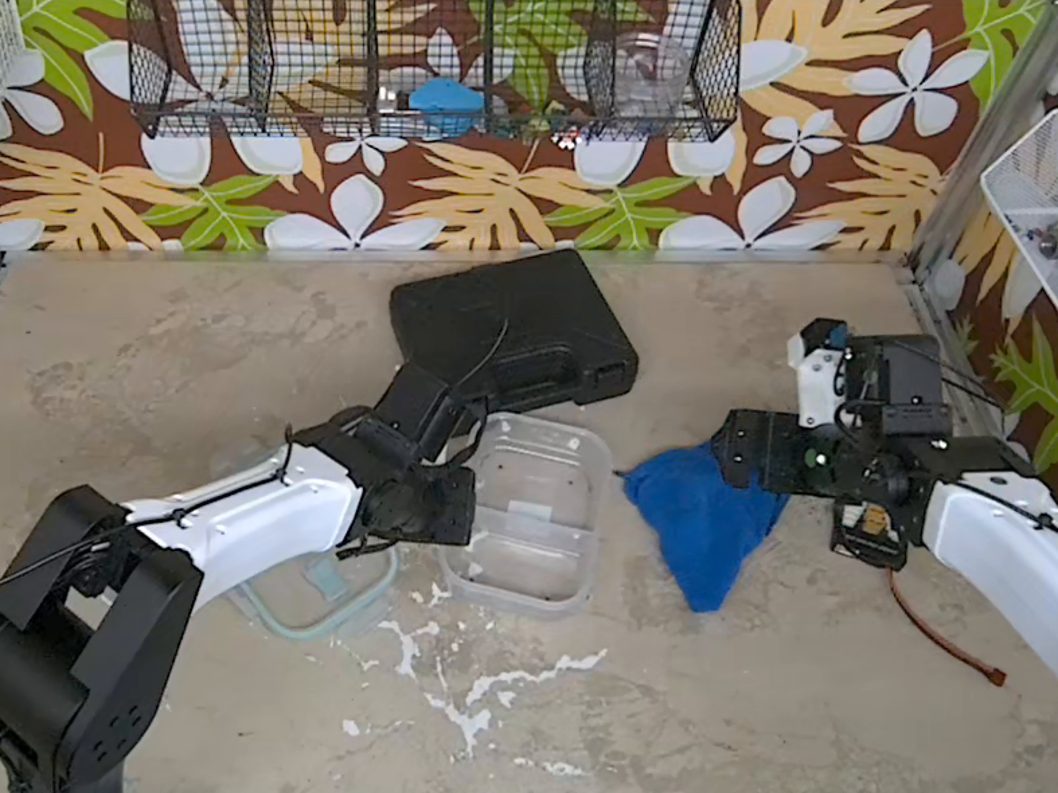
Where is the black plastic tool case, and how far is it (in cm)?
(542, 329), 109.0 cm
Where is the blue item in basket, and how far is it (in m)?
(452, 108), 0.958 m
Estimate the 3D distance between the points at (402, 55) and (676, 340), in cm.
45.4
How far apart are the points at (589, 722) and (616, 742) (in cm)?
2.8
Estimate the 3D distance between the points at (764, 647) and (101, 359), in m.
0.77
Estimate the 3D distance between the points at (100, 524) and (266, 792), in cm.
43.7
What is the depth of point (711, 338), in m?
1.15
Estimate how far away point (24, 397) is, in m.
1.10
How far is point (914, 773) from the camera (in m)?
0.85
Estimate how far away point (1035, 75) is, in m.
1.03
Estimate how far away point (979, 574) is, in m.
0.58
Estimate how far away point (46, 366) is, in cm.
112.3
